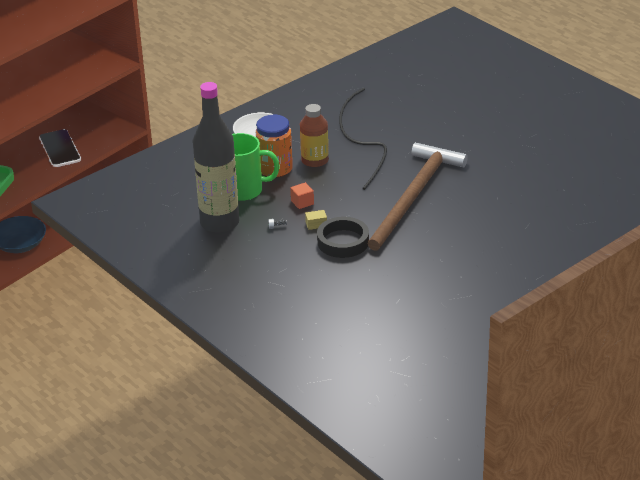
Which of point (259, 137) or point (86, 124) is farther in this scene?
point (86, 124)

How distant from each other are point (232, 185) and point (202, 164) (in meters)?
0.077

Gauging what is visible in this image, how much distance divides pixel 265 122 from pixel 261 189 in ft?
0.433

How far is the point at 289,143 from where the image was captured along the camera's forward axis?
10.391 ft

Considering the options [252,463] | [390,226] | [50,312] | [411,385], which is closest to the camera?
[411,385]

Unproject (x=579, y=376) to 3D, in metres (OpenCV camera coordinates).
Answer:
(0.369, 0.194, 2.282)

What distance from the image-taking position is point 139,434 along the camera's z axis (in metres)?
3.573

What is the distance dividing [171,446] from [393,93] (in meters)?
0.914

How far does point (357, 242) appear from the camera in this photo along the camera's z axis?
9.773ft

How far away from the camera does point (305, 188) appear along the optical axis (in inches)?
122.33

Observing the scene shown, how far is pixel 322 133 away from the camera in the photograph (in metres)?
3.185

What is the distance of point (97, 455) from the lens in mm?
3523

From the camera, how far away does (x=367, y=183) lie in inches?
124.54

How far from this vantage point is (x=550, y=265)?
294.6 centimetres

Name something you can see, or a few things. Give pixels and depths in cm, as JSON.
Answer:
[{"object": "bottle", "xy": [215, 166], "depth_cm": 296.7}]

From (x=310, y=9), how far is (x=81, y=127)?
1.178m

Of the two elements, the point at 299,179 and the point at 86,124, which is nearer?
the point at 299,179

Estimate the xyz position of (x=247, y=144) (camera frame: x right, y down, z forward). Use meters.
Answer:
(-0.142, -0.187, 3.148)
